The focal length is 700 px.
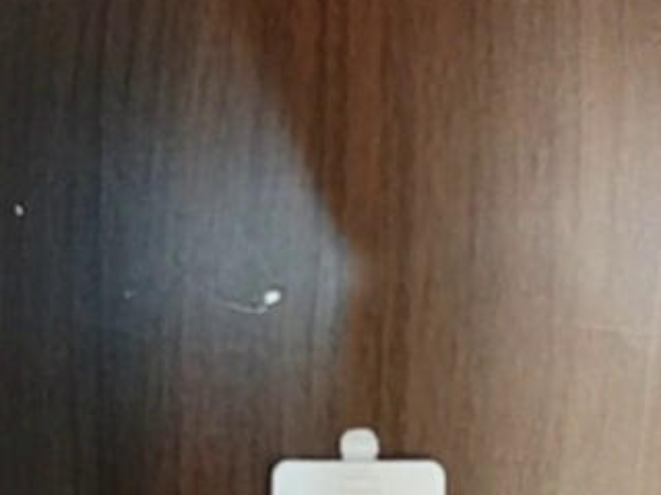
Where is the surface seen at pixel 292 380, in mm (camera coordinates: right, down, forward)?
(-5, 19, 96)

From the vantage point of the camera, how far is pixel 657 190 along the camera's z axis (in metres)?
0.096

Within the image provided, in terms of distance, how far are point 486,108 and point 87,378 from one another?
7.1cm

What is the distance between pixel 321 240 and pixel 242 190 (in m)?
0.013

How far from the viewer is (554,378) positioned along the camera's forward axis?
0.309 feet

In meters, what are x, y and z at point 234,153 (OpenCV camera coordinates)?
(-0.014, -0.014, 0.100)

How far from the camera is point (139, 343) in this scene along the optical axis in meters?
0.098

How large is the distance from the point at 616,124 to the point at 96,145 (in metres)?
0.079

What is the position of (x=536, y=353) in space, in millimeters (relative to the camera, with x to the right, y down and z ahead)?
(29, 15, 95)

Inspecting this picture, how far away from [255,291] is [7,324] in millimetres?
40

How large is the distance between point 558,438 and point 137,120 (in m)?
0.078

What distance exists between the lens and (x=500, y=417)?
9.4 cm

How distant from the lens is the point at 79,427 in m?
0.097

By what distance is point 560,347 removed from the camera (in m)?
0.095

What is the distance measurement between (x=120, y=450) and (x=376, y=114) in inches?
2.44

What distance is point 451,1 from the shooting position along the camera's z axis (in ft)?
0.331

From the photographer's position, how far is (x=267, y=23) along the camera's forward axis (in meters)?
0.102

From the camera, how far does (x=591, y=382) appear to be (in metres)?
0.094
